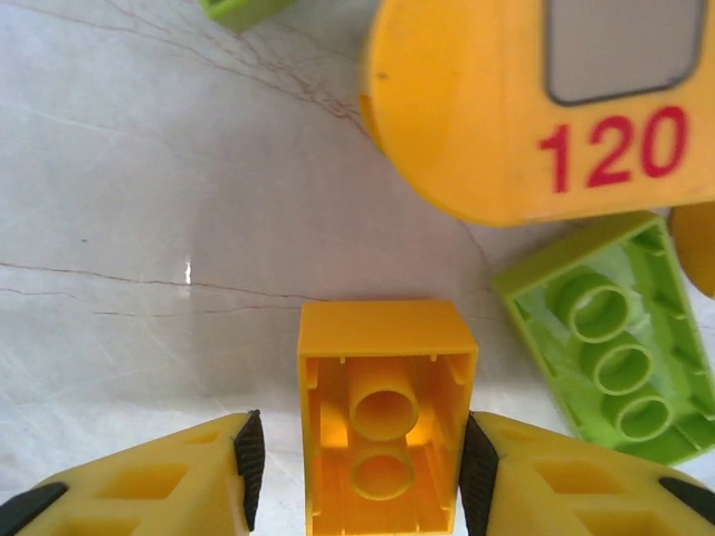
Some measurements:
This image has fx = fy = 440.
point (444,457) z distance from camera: 0.092 m
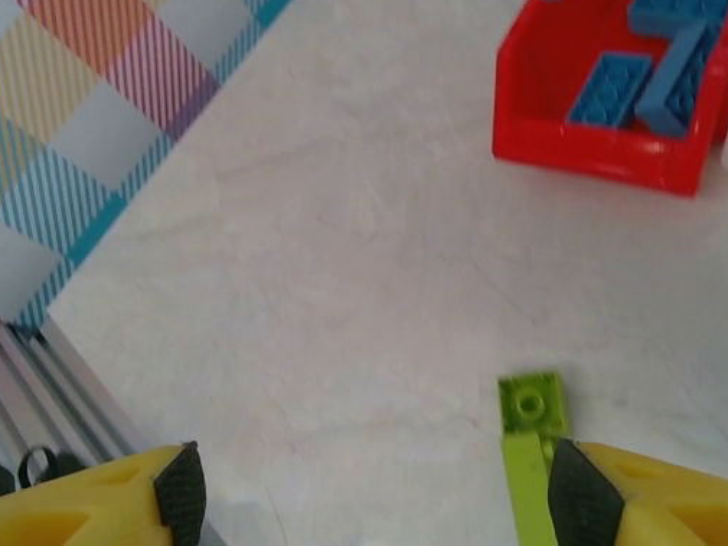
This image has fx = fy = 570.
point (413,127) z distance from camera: 0.441 m
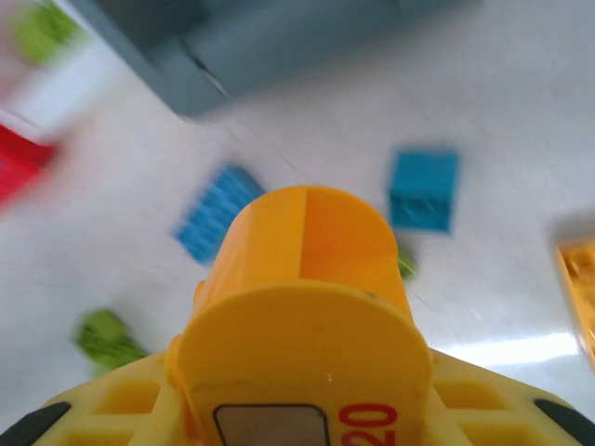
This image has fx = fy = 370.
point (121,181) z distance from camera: 0.284 m
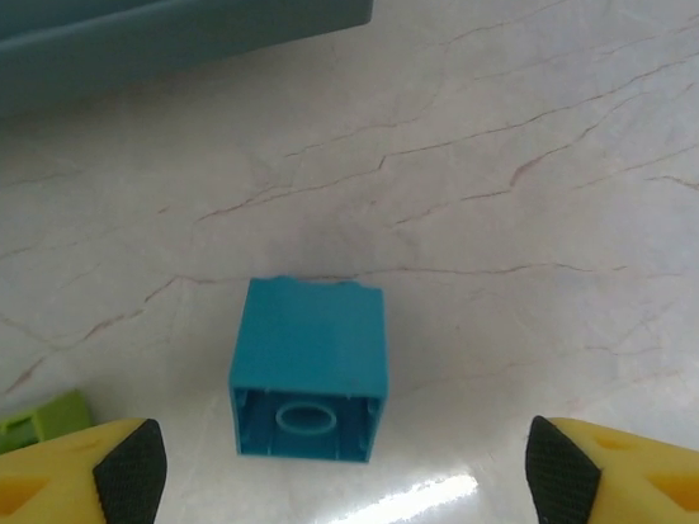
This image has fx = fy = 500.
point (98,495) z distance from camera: 0.070 m
